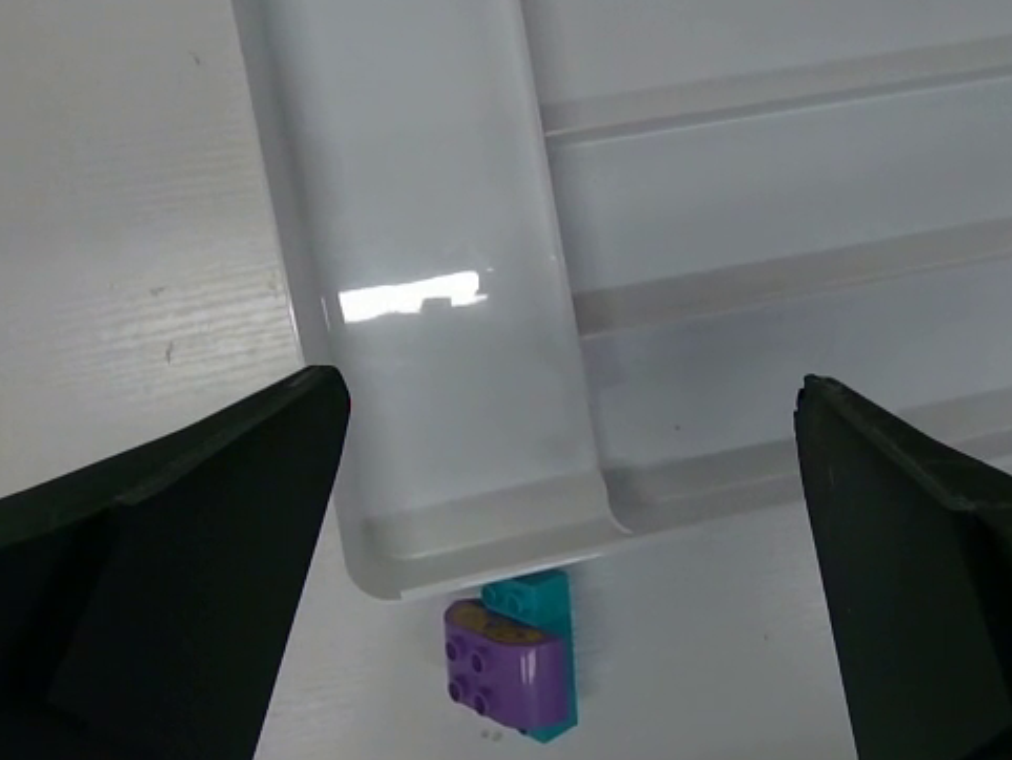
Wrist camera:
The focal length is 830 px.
longest dimension the purple brick
Answer in a sentence.
Answer: The span of the purple brick along its longest direction is 5.2 cm.
Across, is the purple brick bigger than 2 cm?
Answer: yes
